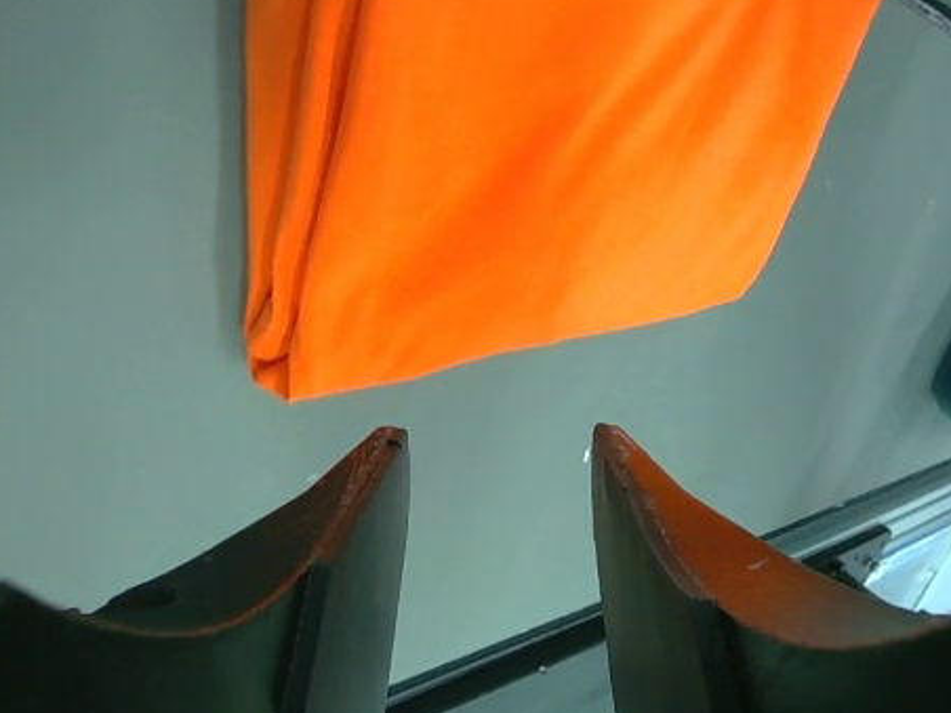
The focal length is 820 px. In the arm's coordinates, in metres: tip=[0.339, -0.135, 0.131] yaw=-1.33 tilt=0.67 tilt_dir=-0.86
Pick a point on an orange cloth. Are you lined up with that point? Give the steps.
Orange cloth: pixel (550, 64)
Spot straight below the gripper: (281, 240)
Gap right in the picture ≈ 0.084 m
Gap up in the picture ≈ 0.035 m
Picture right, in the arm's axes = (cos(yaw), sin(yaw)) = (cos(-1.33), sin(-1.33)) = (0.238, -0.971)
Picture up, in the arm's axes = (-sin(yaw), cos(yaw)) = (0.971, 0.238)
Move = gap right × picture right + gap up × picture up = 0.084 × (0.238, -0.971) + 0.035 × (0.971, 0.238) = (0.054, -0.073) m
Goal = tip + move = (0.339, -0.135) + (0.054, -0.073) = (0.393, -0.208) m
Distance to move = √(0.054² + (-0.073)²) = 0.091 m
Lined up (within 0.02 m)? 0.091 ≥ 0.02, so no
